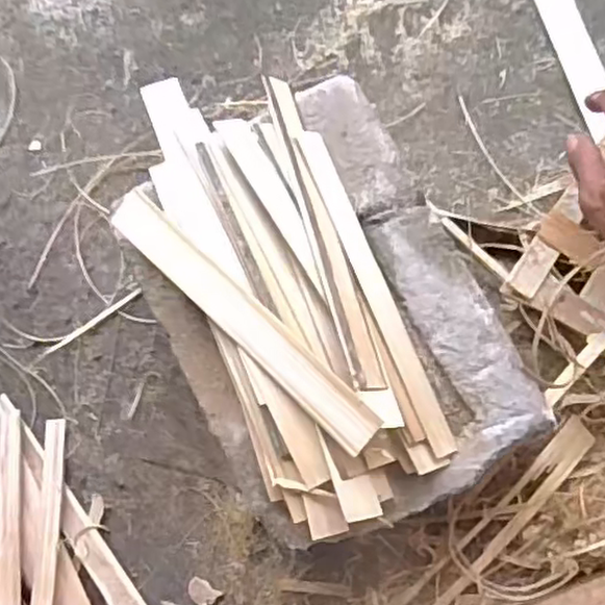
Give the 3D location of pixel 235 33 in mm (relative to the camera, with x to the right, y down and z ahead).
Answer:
(-55, -222, 656)

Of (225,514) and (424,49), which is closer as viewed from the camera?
(225,514)

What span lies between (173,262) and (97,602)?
0.277m

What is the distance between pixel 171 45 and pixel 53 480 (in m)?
0.385

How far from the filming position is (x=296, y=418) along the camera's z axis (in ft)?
1.366

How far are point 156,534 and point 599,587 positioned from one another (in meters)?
0.331

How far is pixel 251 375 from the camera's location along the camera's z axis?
17.02 inches

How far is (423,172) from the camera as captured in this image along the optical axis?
595 mm

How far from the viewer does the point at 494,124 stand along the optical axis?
599mm

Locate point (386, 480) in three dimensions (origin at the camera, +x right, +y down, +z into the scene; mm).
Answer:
(53, 112, 423)

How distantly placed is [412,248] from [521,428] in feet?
0.448

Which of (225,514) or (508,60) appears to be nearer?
(225,514)

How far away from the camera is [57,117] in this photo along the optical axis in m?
0.660

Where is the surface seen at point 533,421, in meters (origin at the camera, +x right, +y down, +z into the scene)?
(0.145, 0.076, 0.430)

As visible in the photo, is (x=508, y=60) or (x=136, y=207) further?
(x=508, y=60)

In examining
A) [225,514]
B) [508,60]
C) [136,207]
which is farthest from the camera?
[508,60]

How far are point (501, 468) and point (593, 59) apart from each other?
336mm

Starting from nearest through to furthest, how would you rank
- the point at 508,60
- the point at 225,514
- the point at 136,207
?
1. the point at 136,207
2. the point at 225,514
3. the point at 508,60

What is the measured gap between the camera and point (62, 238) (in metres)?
0.622

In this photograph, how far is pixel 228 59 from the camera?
2.128 feet

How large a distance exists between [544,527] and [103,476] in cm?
34.6

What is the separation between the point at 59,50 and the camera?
2.227 ft

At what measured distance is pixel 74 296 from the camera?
610mm
